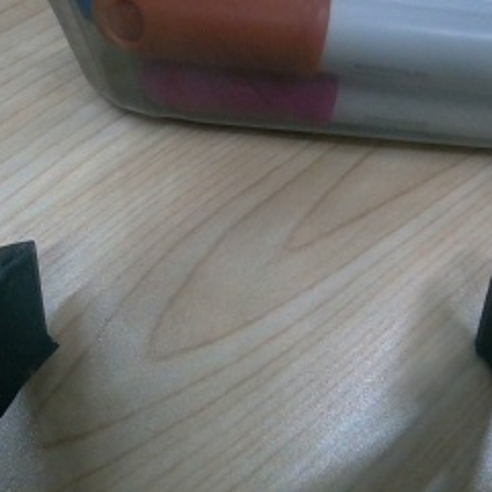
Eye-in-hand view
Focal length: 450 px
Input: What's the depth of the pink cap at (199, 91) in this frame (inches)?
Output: approximately 4.2 inches
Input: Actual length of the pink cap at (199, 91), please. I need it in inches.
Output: approximately 1.8 inches
